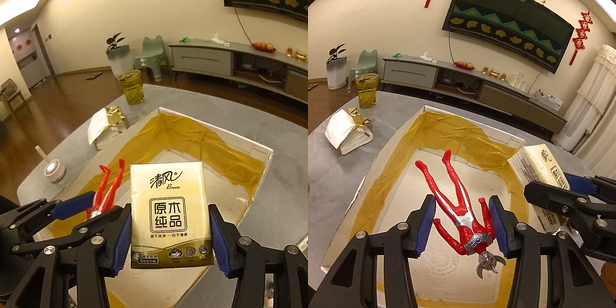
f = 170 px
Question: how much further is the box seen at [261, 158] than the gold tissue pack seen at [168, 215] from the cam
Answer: around 4.4 inches

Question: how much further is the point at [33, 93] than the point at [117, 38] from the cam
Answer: around 65.0 inches

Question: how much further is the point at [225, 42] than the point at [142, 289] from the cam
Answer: around 40.3 inches

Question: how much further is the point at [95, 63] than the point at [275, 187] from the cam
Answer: around 100.3 inches

